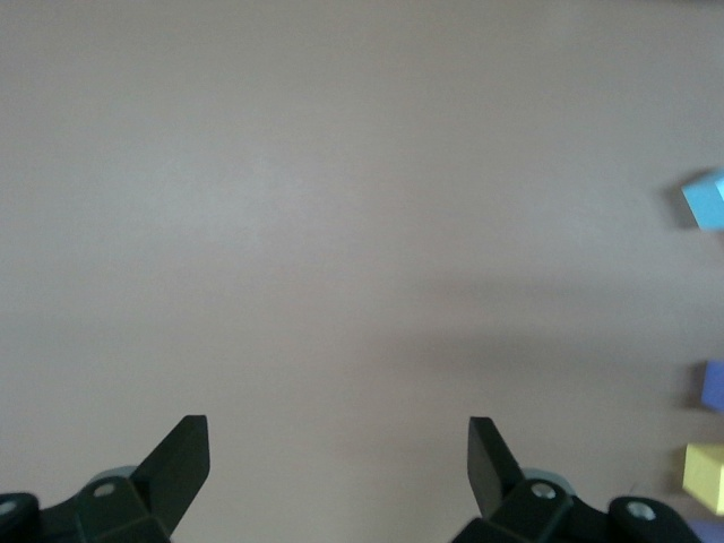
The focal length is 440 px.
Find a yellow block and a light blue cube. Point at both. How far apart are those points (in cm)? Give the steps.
Yellow block: at (705, 458), depth ≈ 57.6 cm
Light blue cube: at (705, 192), depth ≈ 53.9 cm
Gap in the image plane ≈ 34.6 cm
Depth gap = 57.6 - 53.9 = 3.7 cm
Distance = √(gap in the image plane² + depth gap²) = √(34.6² + 3.7²) = 34.8 cm
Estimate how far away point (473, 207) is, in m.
0.585
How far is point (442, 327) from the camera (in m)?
0.599
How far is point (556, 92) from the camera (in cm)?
57.1
